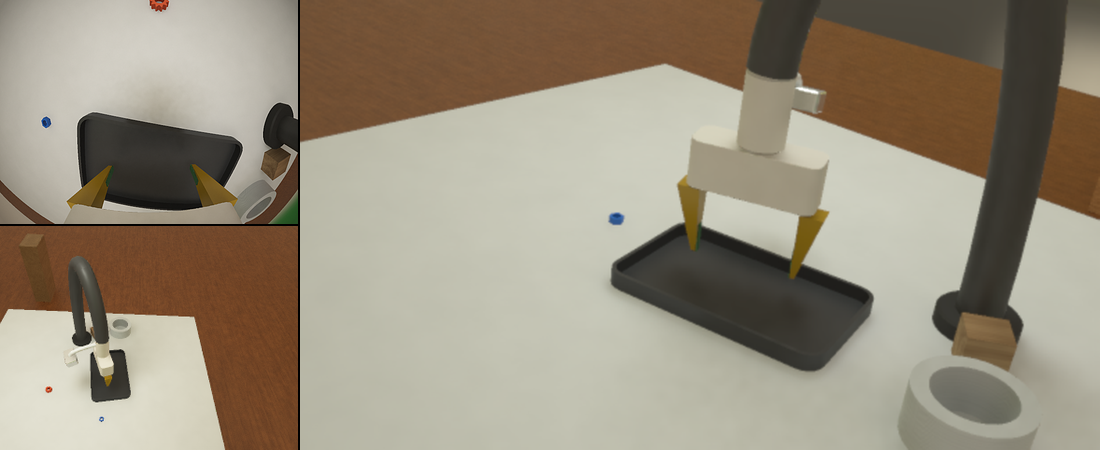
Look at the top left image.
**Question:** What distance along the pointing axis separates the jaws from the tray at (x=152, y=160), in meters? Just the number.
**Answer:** 0.021

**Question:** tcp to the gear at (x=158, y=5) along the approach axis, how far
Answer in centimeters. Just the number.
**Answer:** 1.7

